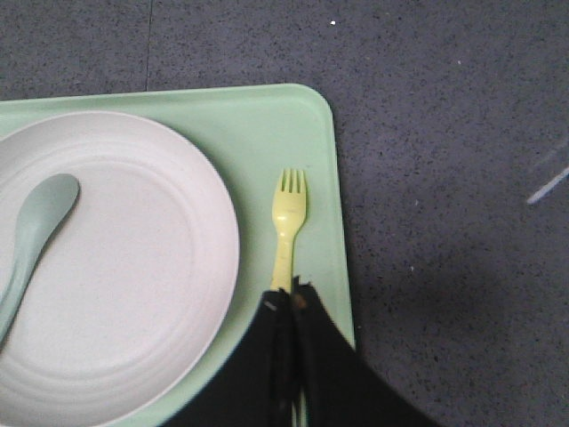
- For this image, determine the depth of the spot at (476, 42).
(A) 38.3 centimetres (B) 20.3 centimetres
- A
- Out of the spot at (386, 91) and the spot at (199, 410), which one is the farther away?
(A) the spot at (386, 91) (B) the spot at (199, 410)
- A
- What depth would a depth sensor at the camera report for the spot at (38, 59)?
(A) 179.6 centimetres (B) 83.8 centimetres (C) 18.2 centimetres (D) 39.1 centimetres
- D
